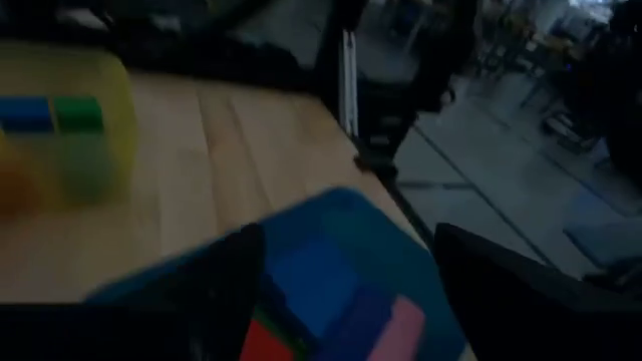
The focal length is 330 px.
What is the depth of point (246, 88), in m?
0.462
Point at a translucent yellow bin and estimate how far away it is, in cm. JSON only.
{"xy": [60, 130], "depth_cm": 21.6}
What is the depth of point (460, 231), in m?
0.097
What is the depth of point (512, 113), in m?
2.602
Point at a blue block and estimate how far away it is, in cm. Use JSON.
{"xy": [24, 113], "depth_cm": 20.6}
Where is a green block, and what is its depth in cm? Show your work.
Position in the image: (77, 113)
Endpoints: (78, 96), (78, 132)
Size in pixels = 132 - 96 = 36 px
Actual size: about 2.6 cm
Depth = focal length * actual size / size in pixels = 330 * 2.6 / 36 = 23.8 cm
